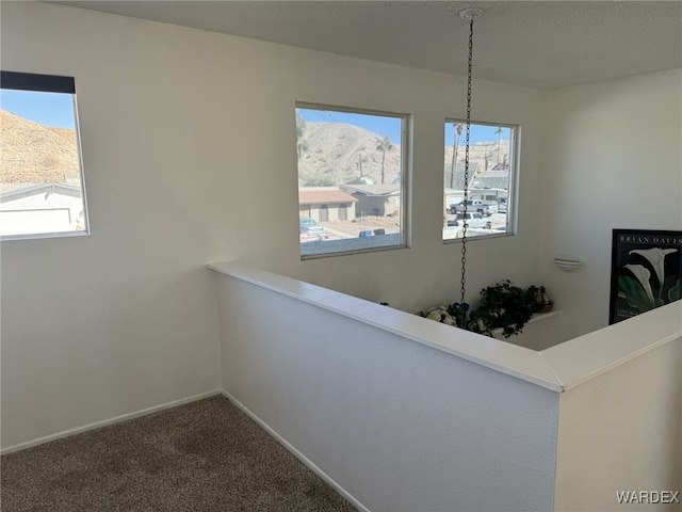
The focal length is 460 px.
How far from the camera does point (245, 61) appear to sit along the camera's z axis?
2.87 metres

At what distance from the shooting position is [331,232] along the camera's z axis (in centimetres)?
349

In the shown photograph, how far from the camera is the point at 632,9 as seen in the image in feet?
8.02

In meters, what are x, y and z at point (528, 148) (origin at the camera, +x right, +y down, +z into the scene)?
(1.90, -1.09, 4.66)

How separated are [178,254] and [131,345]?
0.60 m

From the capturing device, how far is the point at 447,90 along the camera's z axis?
12.8 ft

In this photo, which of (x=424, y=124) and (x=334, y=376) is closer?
(x=334, y=376)

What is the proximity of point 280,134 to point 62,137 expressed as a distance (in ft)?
4.14

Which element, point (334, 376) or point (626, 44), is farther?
point (626, 44)

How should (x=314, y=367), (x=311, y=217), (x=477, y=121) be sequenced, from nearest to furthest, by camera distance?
(x=314, y=367) → (x=311, y=217) → (x=477, y=121)

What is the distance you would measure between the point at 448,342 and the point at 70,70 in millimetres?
2308

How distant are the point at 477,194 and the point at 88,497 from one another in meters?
3.86

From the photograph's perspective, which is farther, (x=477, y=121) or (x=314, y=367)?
(x=477, y=121)

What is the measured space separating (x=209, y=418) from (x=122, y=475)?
0.59 m

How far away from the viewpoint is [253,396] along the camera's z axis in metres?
2.72

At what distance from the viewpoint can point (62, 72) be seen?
7.68 feet

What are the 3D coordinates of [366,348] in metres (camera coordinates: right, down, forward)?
(0.10, 0.36, 1.80)

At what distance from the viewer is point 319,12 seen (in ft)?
8.02

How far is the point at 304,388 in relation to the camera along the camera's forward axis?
2229mm

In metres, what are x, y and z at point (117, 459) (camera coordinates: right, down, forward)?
(-1.15, 1.04, 2.36)

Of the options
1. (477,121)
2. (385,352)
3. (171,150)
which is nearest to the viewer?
(385,352)

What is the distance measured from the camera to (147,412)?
2807 millimetres

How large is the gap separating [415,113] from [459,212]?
106 cm
